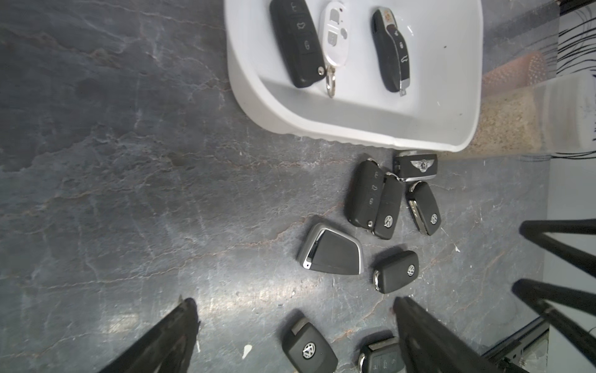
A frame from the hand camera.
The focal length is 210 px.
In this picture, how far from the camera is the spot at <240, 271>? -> 0.170 meters
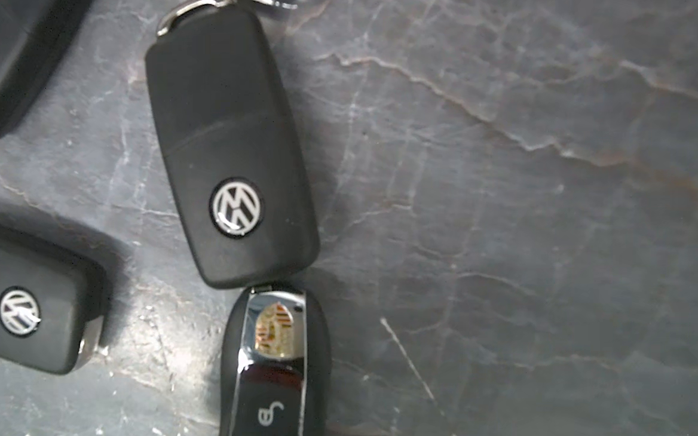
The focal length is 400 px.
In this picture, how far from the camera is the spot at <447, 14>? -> 0.110 meters
